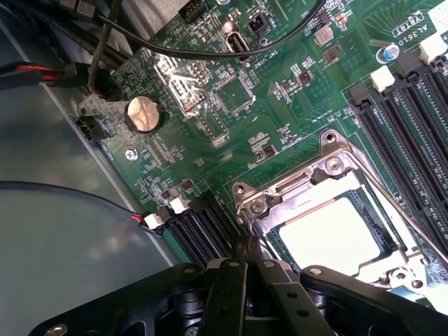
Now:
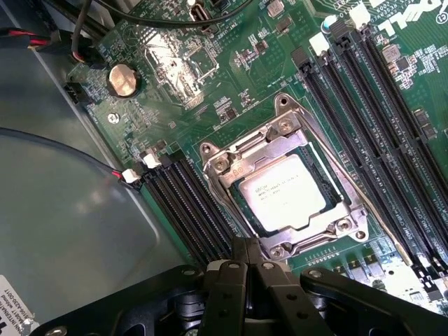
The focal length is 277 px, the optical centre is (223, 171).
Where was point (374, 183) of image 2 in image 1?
[435, 228]
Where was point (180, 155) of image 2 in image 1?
[209, 197]
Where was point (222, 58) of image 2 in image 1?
[260, 90]
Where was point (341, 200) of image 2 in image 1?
[398, 248]
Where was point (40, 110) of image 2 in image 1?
[51, 151]
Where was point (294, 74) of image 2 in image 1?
[343, 108]
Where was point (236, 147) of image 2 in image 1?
[276, 189]
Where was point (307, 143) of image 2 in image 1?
[360, 185]
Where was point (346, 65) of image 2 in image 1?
[408, 100]
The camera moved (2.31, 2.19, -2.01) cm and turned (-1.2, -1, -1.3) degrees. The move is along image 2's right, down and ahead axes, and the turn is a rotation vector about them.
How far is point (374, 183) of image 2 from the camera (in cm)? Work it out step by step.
Match in image 1: (435, 228)
Lens distortion: small
Without the rotation = (435, 228) rotated by (1.2, 1, 1.3) degrees = (441, 228)
Shift in x = 441 − 374 = 67 px
Pixels from centre = 441 − 223 = 218 px
Depth = (focal length × move right − pixels from centre × move ahead) ÷ shift = (277 × 2.31 − 218 × (-2.01)) ÷ 67 = (639.87 − (-438.18)) ÷ 67 = 1078.05 ÷ 67 = 16.1 cm
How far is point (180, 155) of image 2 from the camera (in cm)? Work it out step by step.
Match in image 1: (209, 197)
Lens distortion: small
Without the rotation = (209, 197) rotated by (1.2, 1, 1.3) degrees = (213, 191)
Shift in y = 191 − 155 = 36 px
Pixels from centre = 191 − 171 = 20 px
Depth = (focal length × move down − pixels from centre × move ahead) ÷ shift = (277 × 2.19 − 20 × (-2.01)) ÷ 36 = (606.63 − (-40.2)) ÷ 36 = 646.83 ÷ 36 = 18.0 cm
